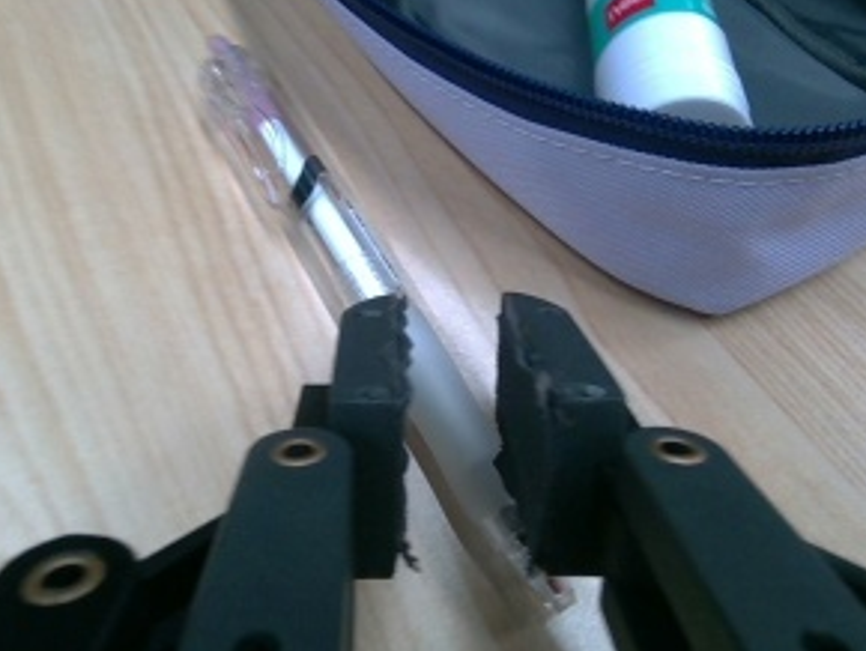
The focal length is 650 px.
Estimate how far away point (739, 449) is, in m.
0.11
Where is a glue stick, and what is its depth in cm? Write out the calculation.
Position in the image: (667, 73)
Endpoints: (595, 48), (723, 38)
Span in the image = √((723 - 595)² + (48 - 38)²) = 128 px
Physical span ≈ 2.4 cm
Depth = focal length · physical span / span in the image = 650 · 2.4 / 128 = 12.2 cm
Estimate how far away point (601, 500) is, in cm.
7.2
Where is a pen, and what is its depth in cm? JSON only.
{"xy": [270, 156], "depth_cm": 14.5}
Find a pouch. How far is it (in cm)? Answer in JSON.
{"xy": [715, 210], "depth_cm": 10.5}
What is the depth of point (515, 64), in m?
0.15
